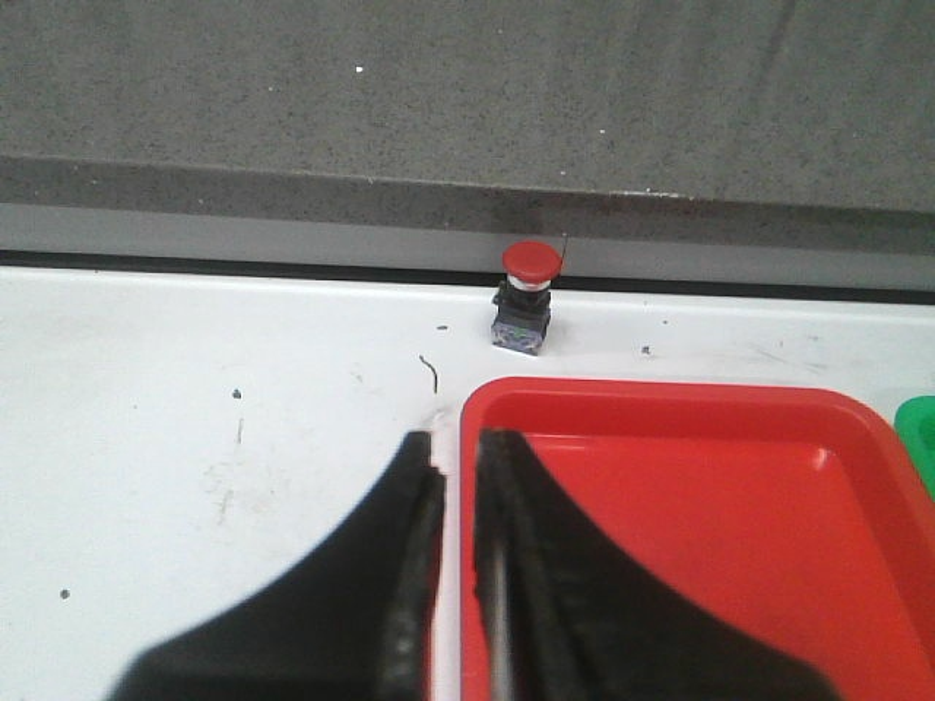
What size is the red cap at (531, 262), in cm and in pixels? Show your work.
Physical span ≈ 3.8 cm
Edge pixels: (503, 262), (561, 262)
Span in the image = 561 − 503 = 58 px
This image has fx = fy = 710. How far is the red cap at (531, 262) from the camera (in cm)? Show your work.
Depth = focal length × physical span ÷ span in the image = 710 × 3.8 ÷ 58 = 46.5 cm
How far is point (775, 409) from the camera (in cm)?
44.7
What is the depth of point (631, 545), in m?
0.40
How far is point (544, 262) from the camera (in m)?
0.46
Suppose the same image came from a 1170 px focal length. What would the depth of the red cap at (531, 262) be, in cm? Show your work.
Depth = focal length × physical span ÷ span in the image = 1170 × 3.8 ÷ 58 = 76.7 cm
